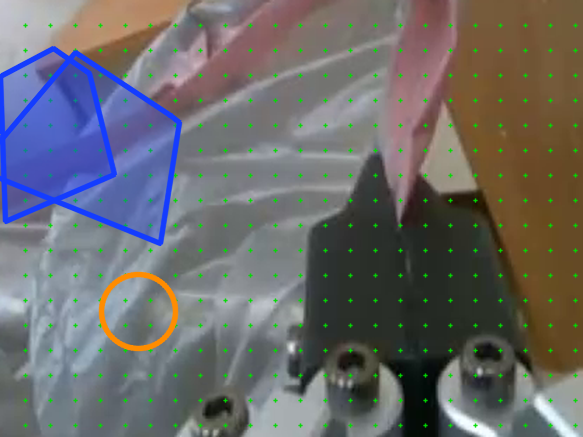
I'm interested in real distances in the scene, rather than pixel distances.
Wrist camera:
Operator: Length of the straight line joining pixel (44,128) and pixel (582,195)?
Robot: Approx. 50.5 centimetres
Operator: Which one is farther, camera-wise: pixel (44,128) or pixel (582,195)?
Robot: Pixel (44,128)
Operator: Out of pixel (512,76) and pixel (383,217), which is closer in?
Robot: Pixel (383,217)
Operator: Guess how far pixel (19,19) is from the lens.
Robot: Approx. 69.1 centimetres
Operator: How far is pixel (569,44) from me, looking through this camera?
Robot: Approx. 57.2 centimetres
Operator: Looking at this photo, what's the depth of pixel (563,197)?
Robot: Approx. 54.6 centimetres
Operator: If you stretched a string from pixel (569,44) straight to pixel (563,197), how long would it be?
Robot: Approx. 10.5 centimetres
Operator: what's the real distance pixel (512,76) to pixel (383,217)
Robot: Approx. 38.7 centimetres
